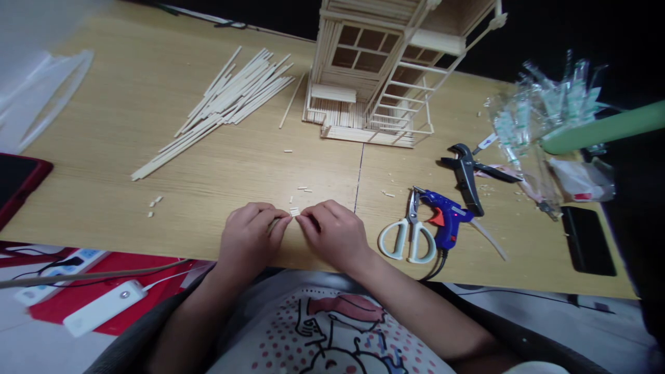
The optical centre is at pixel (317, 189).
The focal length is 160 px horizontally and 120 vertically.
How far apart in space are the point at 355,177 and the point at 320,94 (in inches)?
8.44

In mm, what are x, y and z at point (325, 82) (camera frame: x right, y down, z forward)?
(15, -269, 312)

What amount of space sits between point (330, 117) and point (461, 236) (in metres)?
0.391

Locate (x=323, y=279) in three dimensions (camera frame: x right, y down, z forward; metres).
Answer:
(0.010, 0.219, 0.299)

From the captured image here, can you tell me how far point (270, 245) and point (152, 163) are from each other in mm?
268

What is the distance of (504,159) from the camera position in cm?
36.9

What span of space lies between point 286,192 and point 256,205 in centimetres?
6.5

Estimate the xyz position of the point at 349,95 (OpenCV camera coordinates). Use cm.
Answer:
(6.0, -23.4, 31.0)

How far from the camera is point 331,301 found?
22.6 centimetres

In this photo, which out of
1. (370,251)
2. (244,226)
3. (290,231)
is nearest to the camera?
(244,226)

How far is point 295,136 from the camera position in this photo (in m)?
0.316

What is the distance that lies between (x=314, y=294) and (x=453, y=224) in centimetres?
27.2

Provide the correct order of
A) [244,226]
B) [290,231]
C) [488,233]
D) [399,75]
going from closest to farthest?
[244,226], [290,231], [488,233], [399,75]

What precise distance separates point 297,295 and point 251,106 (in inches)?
17.17

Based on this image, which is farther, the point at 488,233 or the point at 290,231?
the point at 488,233

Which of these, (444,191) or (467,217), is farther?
(444,191)

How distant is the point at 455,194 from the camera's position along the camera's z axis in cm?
32.8

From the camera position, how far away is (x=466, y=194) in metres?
0.318

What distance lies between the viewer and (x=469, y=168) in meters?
0.325

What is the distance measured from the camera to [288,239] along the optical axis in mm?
262

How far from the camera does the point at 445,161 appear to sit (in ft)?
1.093

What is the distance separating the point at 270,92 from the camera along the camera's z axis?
335 mm

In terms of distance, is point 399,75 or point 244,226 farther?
point 399,75
